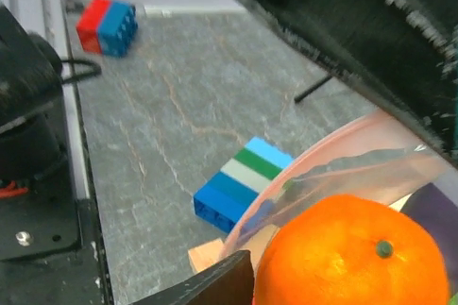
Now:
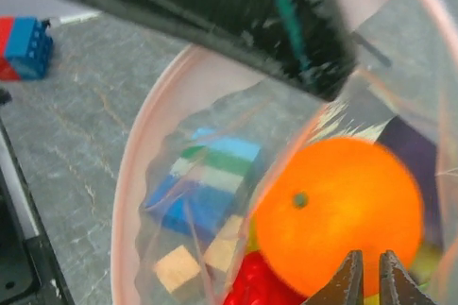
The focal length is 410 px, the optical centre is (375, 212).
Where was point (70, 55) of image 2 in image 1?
[149, 42]
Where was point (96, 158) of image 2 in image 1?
[154, 140]
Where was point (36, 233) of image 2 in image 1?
[87, 196]
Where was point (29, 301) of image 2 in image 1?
[68, 257]
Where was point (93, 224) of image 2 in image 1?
[139, 199]
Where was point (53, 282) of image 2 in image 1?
[93, 244]
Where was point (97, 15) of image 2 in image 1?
[178, 12]
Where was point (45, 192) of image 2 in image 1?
[102, 160]
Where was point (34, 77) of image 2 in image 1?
[114, 55]
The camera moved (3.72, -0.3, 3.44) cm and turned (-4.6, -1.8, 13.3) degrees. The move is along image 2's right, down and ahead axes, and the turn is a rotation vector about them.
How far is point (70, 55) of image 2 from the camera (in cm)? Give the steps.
In image 1: (149, 42)
Lens distortion: small
Without the rotation = (149, 42) rotated by (4.6, 1.8, -13.3) degrees = (122, 63)
Disparity in x = 122 - 70 = 52 px
Pixels from centre = 122 - 375 = -253 px
Depth = (focal length * move right - pixels from centre * move ahead) / disparity = (410 * 3.72 - (-253) * 3.44) / 52 = (1525.2 - (-870.32)) / 52 = 2395.52 / 52 = 46.1 cm
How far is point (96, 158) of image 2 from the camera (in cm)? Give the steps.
In image 1: (154, 140)
Lens distortion: small
Without the rotation = (154, 140) rotated by (4.6, 1.8, -13.3) degrees = (153, 159)
Disparity in x = 153 - 96 = 57 px
Pixels from centre = 153 - 375 = -222 px
Depth = (focal length * move right - pixels from centre * move ahead) / disparity = (410 * 3.72 - (-222) * 3.44) / 57 = (1525.2 - (-763.68)) / 57 = 2288.88 / 57 = 40.2 cm
